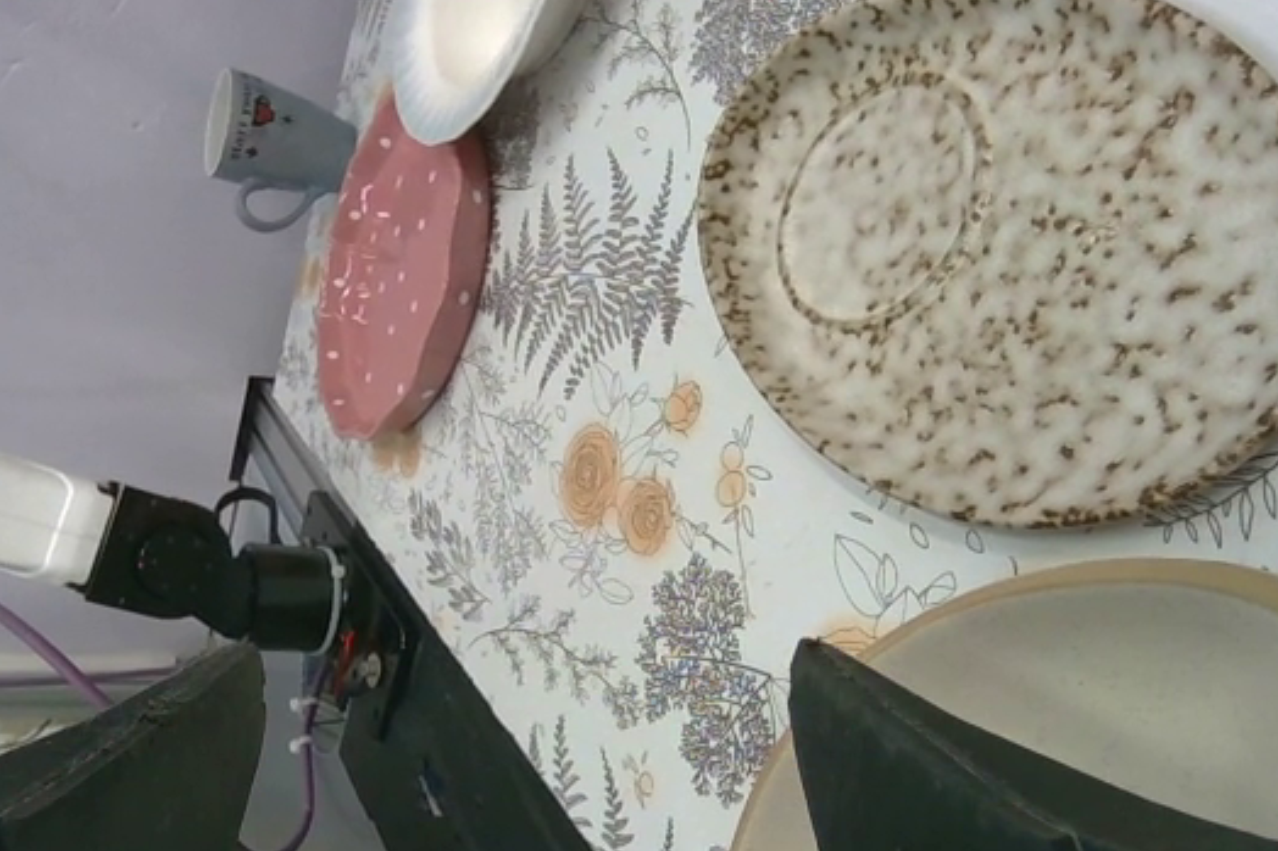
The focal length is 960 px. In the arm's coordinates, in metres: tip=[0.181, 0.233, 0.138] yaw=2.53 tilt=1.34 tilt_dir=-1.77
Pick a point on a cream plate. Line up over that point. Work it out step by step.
Cream plate: pixel (1159, 676)
Spot straight below the gripper: (1002, 693)
Error right in the picture ≈ 0.044 m
Error up in the picture ≈ -0.001 m
Picture right, in the arm's axes = (cos(yaw), sin(yaw)) = (cos(2.53), sin(2.53)) = (-0.819, 0.574)
Picture up, in the arm's axes = (-sin(yaw), cos(yaw)) = (-0.574, -0.819)
Move = error right * picture right + error up * picture up = 0.044 * (-0.819, 0.574) + (-0.001) * (-0.574, -0.819) = (-0.035, 0.026) m
Goal = tip + move = (0.181, 0.233) + (-0.035, 0.026) = (0.146, 0.259) m
Distance to move = sqrt((-0.035)^2 + 0.026^2) = 0.044 m
Already lined up (within 0.02 m)? 0.044 >= 0.02, so no
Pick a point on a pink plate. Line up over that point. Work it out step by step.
Pink plate: pixel (413, 223)
Spot straight below the gripper: (1002, 693)
Error right in the picture ≈ -0.310 m
Error up in the picture ≈ 0.273 m
Picture right, in the arm's axes = (cos(yaw), sin(yaw)) = (cos(2.53), sin(2.53)) = (-0.819, 0.574)
Picture up, in the arm's axes = (-sin(yaw), cos(yaw)) = (-0.574, -0.819)
Move = error right * picture right + error up * picture up = -0.310 * (-0.819, 0.574) + 0.273 * (-0.574, -0.819) = (0.097, -0.402) m
Goal = tip + move = (0.181, 0.233) + (0.097, -0.402) = (0.278, -0.169) m
Distance to move = sqrt(0.097^2 + (-0.402)^2) = 0.414 m
Already lined up (within 0.02 m)? 0.414 >= 0.02, so no
